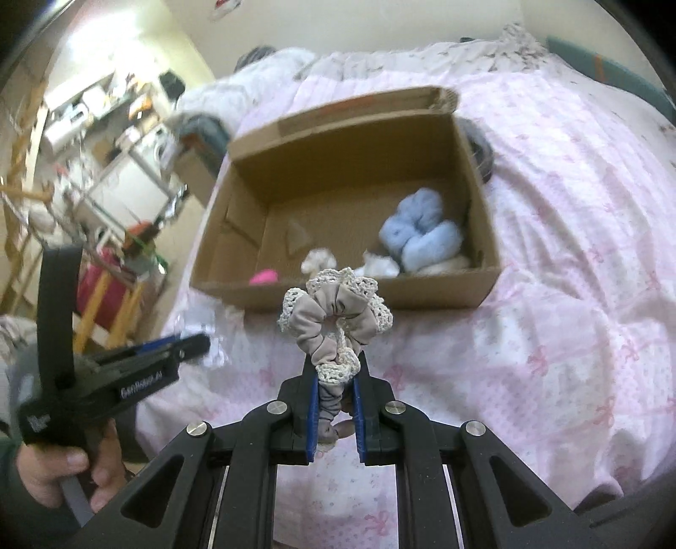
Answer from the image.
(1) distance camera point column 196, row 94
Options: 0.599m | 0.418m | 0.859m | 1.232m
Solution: 0.599m
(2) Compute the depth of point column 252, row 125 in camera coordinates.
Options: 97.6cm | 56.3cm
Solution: 56.3cm
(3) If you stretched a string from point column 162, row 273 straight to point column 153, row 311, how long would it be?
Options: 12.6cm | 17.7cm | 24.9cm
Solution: 24.9cm
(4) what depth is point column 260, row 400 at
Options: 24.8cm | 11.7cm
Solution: 24.8cm
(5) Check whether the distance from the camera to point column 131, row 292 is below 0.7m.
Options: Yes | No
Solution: No
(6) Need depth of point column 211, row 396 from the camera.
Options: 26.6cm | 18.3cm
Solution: 26.6cm
